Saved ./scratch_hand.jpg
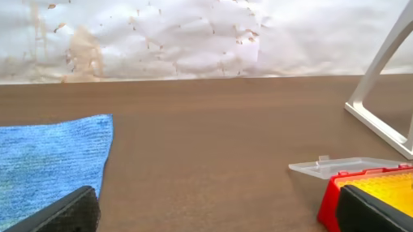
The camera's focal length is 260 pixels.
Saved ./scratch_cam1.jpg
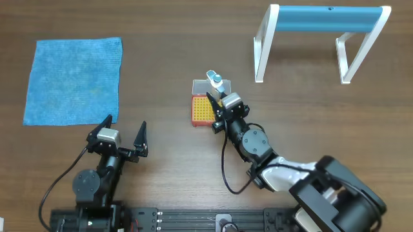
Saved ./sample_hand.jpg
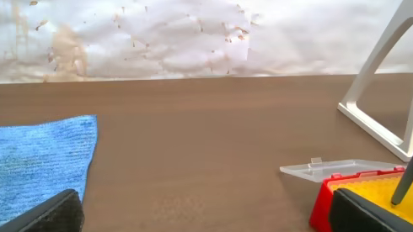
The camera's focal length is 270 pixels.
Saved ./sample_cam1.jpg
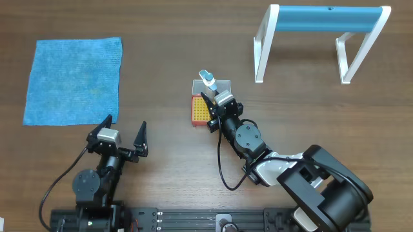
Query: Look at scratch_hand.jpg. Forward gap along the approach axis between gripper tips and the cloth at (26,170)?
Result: 175 millimetres.
